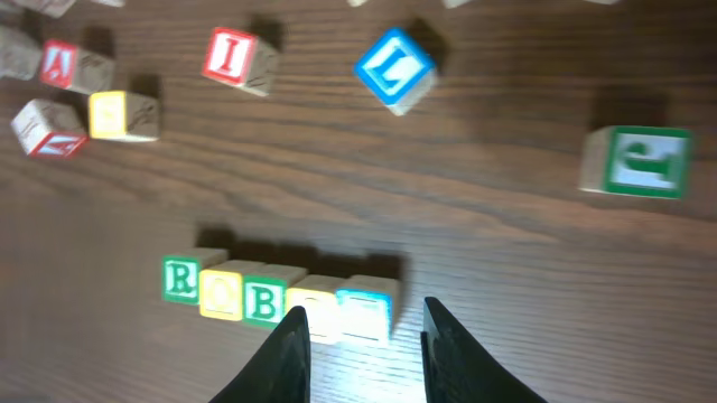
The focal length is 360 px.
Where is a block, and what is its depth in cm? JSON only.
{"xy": [635, 160], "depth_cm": 15.7}
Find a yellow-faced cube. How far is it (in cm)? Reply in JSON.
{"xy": [123, 111], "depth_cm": 23.9}
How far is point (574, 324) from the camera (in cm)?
19.4
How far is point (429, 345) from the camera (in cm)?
8.7
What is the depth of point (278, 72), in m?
0.238
